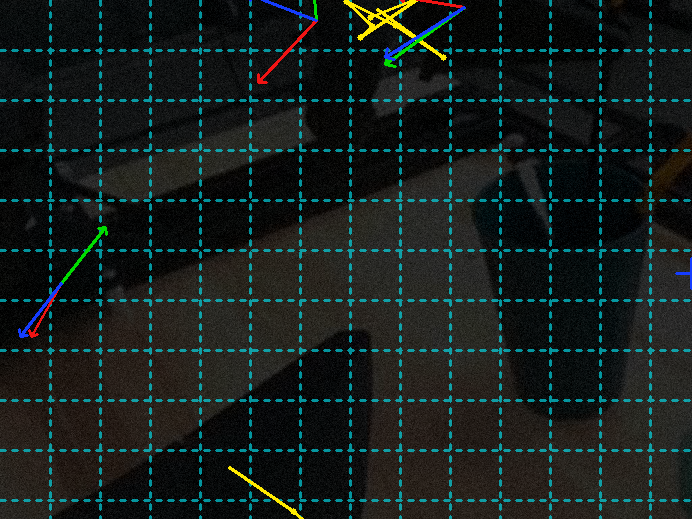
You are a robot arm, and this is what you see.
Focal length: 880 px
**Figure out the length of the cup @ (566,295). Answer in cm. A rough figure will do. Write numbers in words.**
Thirteen centimetres

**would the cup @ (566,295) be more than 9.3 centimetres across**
No

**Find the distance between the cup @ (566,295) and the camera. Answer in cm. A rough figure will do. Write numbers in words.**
Thirty-eight centimetres

